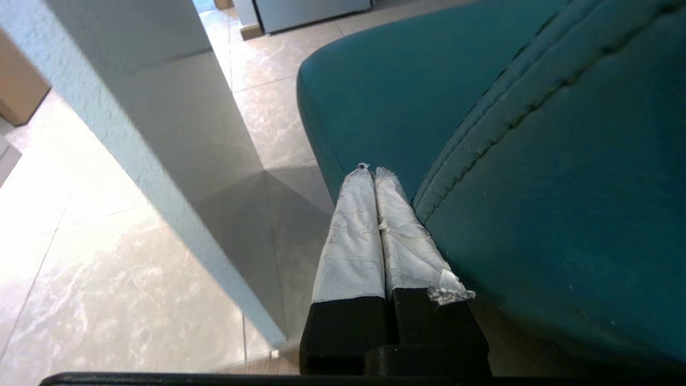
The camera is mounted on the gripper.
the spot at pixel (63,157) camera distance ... 1.45 metres.
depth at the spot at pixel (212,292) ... 0.93 metres.
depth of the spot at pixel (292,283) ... 0.93 metres.
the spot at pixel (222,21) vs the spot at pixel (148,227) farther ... The spot at pixel (222,21).
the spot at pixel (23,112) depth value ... 1.68 metres.
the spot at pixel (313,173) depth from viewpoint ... 1.22 metres.
